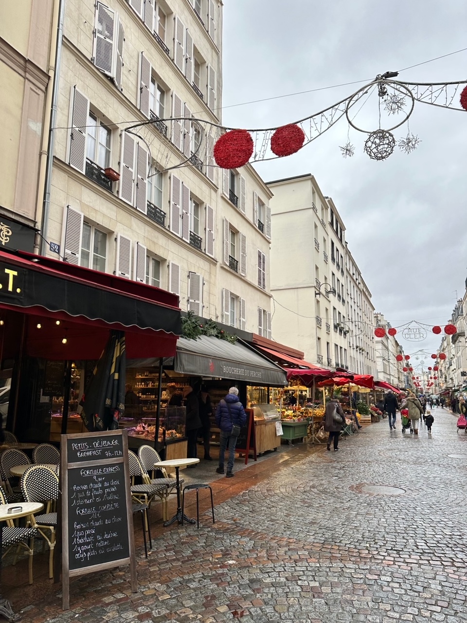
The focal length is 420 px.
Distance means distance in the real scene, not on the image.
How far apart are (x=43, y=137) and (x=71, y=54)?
2.28 m

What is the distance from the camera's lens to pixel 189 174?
13312 mm

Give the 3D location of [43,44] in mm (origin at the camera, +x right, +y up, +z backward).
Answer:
(-3689, 5192, -8188)

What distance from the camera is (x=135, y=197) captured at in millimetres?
10453

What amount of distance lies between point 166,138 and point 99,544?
10730 millimetres

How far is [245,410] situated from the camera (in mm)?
10703

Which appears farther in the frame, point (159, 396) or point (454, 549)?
point (159, 396)

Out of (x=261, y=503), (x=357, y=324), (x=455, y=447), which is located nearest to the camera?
(x=261, y=503)

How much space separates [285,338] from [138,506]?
22603 mm

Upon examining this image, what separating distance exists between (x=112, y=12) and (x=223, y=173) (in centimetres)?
658

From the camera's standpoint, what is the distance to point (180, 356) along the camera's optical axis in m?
7.38

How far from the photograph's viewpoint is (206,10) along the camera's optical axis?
15586 millimetres

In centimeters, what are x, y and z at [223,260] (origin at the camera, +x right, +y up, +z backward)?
(-35, 182, -1495)

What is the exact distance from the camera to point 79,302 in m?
4.30

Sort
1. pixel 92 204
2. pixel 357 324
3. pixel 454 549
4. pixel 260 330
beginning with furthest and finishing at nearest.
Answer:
1. pixel 357 324
2. pixel 260 330
3. pixel 92 204
4. pixel 454 549

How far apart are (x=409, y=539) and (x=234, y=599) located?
2.62 metres

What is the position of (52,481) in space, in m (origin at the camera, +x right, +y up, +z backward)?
(-2.03, -1.90, -4.73)

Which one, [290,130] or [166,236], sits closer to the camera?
[290,130]

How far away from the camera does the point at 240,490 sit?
7.57m

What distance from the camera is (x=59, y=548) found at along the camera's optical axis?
3783mm

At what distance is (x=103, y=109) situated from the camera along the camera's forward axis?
9609 millimetres

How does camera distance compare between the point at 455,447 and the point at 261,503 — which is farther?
the point at 455,447

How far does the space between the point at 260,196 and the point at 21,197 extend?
13336 mm
